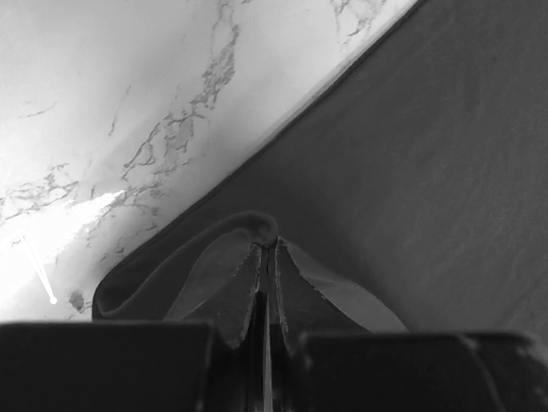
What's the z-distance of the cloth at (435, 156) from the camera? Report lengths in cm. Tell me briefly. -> Roughly 24.5 centimeters from the viewpoint.
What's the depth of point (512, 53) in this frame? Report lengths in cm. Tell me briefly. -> Close to 23.8 centimeters.
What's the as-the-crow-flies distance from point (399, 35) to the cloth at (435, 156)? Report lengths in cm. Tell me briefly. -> About 7.9 centimeters.
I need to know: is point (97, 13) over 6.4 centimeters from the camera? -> yes
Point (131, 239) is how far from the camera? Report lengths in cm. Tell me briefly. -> Looks like 18.1 centimeters.
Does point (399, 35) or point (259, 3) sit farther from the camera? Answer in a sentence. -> It would be point (399, 35).
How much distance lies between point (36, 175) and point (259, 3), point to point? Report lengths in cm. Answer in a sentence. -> I'd say 10.9 centimeters.
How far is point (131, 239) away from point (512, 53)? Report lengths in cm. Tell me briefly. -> About 23.4 centimeters, straight-line.
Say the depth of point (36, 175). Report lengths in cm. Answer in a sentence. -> I'd say 15.4 centimeters.
